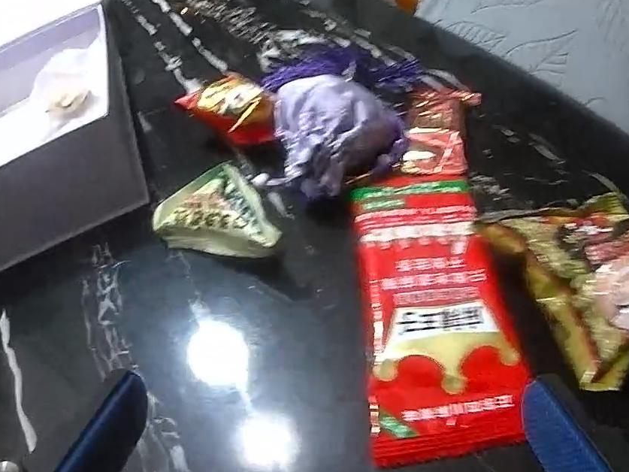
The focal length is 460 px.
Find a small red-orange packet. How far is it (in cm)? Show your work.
Pixel: (231, 105)
Opposite edges: (216, 132), (254, 82)
Apparent size = √((254 − 216)² + (132 − 82)²) = 63 px
Real size ≈ 3.4 cm
Distance from the camera = focal length × real size ÷ apparent size = 460 × 3.4 ÷ 63 = 24.8 cm
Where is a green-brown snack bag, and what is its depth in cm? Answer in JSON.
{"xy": [609, 282], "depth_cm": 13.0}
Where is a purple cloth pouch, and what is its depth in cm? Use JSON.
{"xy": [333, 131], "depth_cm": 20.4}
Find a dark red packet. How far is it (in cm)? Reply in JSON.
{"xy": [434, 134], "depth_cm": 23.5}
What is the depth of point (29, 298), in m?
0.197
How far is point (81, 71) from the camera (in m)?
0.285
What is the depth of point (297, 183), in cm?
20.7
